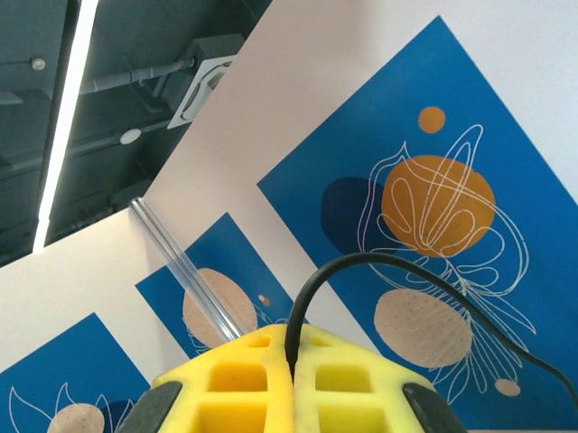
Q1. For my depth test, please say which of pixel column 19, row 115 and pixel column 153, row 239 is the farther object. Reply in plain English.
A1. That's pixel column 19, row 115.

Q2. please estimate depth for pixel column 259, row 389
Reply in plain English.
A2. That's 7.3 cm.

Q3. Camera-to-pixel column 121, row 308 range? Reply in plain English.
A3. Maybe 84.3 cm.

Q4. So how far away from us is pixel column 59, row 220 in this picture? Reply in plain English.
A4. I'd estimate 449.6 cm.

Q5. Depth reading at pixel column 359, row 365? Reply in plain English.
A5. 7.1 cm or so.

Q6. Compute the depth of pixel column 244, row 355 in camera coordinates. Reply in plain English.
A6. About 7.4 cm from the camera.

